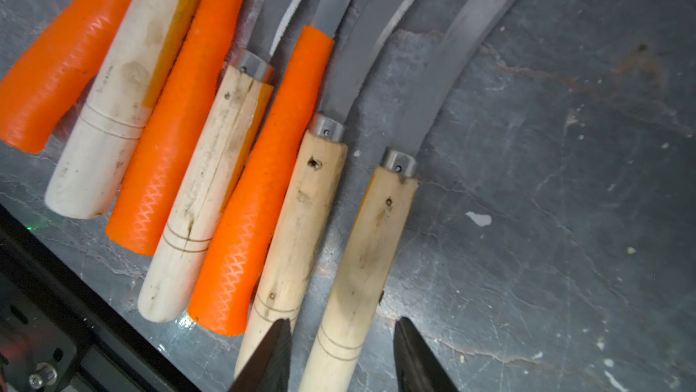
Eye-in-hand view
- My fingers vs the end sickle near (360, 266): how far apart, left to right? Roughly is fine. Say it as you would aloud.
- seven millimetres to the right
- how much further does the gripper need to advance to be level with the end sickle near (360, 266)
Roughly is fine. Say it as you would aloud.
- twenty-five millimetres
